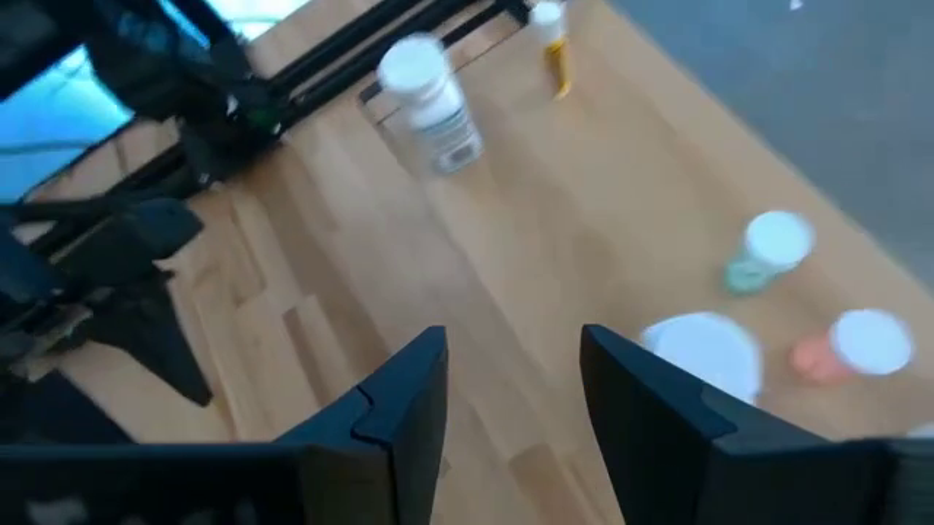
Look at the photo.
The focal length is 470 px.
Does nudging the white round cap at (x=870, y=336) on its right side, as the camera sees it, move it closer or farther, relative to the small white-capped medicine bottle at (x=416, y=73)? closer
Is the list [the white round cap at (x=870, y=336), the small white-capped medicine bottle at (x=416, y=73)] already sorted by image x from smallest to largest, with x growing rightward? no
